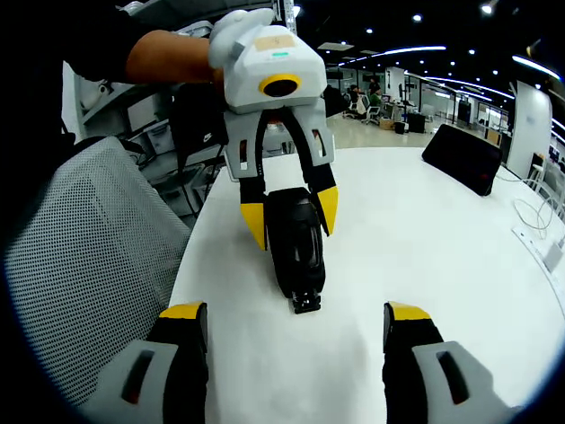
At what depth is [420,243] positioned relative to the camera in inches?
7.80

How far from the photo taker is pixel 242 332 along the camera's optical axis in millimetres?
146

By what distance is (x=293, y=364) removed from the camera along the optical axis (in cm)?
11.8

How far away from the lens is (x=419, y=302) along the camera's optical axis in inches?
5.42

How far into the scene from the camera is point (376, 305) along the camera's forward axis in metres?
0.149

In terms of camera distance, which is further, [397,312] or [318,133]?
[318,133]

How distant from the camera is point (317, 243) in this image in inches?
5.90

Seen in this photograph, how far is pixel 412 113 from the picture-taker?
3330 millimetres

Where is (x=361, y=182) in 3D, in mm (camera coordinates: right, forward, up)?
(151, 341, 57)

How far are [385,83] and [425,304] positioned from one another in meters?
6.284

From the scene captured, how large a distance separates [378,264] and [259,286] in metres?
0.133

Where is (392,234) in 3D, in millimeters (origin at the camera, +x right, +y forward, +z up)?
(145, 223, -29)

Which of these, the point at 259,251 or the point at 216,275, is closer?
the point at 216,275

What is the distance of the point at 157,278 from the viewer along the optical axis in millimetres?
196

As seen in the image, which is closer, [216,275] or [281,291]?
[281,291]

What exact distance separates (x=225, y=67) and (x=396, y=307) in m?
0.192

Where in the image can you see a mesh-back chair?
(84,255)

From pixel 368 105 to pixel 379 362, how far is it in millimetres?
4974
